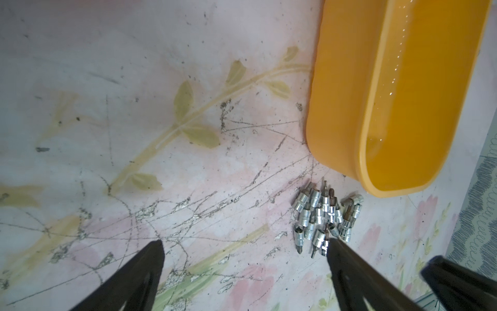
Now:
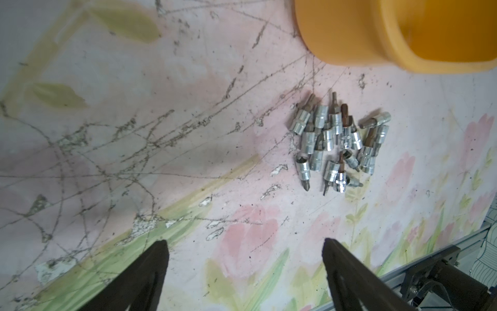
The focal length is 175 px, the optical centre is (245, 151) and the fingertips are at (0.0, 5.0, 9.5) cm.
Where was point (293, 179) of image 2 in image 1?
[289, 243]
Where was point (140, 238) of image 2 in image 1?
[169, 290]
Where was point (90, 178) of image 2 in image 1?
[148, 240]
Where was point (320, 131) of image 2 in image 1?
[314, 208]
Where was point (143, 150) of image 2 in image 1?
[190, 219]
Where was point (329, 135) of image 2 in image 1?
[320, 212]
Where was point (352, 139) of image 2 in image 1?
[336, 215]
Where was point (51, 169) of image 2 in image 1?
[124, 233]
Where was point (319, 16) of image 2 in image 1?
[323, 146]
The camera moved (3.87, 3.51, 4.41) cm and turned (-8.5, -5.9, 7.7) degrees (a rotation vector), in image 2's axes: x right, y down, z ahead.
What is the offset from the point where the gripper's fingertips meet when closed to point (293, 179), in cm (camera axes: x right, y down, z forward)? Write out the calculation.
In image 1: (289, 243)
Lens distortion: small, but non-square pixels can throw off triangulation
Depth by eye ≈ 16.1 cm
Right of the camera ≈ 4.4 cm
Down from the camera ≈ 2.4 cm
Offset = (right, down, depth) - fingertips = (4.4, 2.4, 16.1) - (0.0, 5.0, 9.5) = (4.4, -2.6, 6.6) cm
If I closed now, would that point be between the fingertips? no
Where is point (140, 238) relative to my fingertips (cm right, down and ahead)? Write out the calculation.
In image 1: (169, 290)
Lens distortion: small
Corrected for the turn = (169, 290) rotated by (8.5, 5.9, -7.7) degrees = (211, 255)
Shift in x = 211 - 140 = 71 px
Pixels from centre = 211 - 245 = -34 px
Depth = (focal length × move right - pixels from centre × move ahead) / shift = (175 × 3.87 - (-34) × 4.41) / 71 = (677.25 - (-149.94)) / 71 = 827.19 / 71 = 11.7 cm
Right of the camera ≈ -7.1 cm
Down from the camera ≈ 5.4 cm
Offset = (right, down, depth) - fingertips = (-7.1, 5.4, 11.7) - (0.0, 5.0, 9.5) = (-7.1, 0.4, 2.2) cm
If I closed now, would that point be between the fingertips? no
